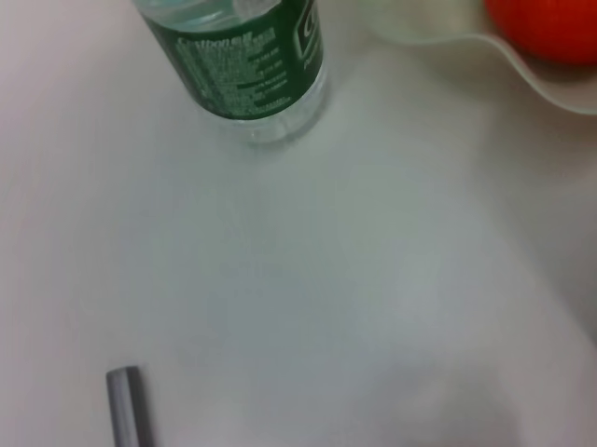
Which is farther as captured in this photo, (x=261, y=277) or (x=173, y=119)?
(x=173, y=119)

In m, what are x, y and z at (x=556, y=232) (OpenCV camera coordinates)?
(0.097, 0.003, 0.219)

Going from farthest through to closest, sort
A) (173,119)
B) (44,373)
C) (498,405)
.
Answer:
(173,119) > (44,373) > (498,405)

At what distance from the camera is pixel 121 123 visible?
261 millimetres

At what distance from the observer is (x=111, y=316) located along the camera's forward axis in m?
0.232

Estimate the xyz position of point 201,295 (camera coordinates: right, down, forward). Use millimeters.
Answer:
(-42, 29, 229)

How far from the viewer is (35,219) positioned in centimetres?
25.0

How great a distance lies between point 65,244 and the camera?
245 mm

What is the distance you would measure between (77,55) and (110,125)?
0.045 metres

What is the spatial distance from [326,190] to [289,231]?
0.023 metres

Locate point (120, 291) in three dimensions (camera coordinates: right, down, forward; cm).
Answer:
(-7.6, 2.7, 23.4)

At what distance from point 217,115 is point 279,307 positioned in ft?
0.261

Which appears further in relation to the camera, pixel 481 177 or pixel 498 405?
pixel 481 177

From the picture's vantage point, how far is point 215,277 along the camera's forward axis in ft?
0.758

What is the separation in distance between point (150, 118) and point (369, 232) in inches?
4.49

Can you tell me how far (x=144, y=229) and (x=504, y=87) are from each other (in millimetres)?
165

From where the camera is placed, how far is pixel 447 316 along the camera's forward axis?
0.214 metres

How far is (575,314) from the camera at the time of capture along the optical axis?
0.685 feet

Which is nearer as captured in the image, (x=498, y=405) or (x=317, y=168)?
(x=498, y=405)

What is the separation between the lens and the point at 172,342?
0.225 meters

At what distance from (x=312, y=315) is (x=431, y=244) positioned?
5.5 centimetres

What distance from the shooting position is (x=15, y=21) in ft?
0.947

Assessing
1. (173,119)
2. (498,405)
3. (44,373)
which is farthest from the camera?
(173,119)
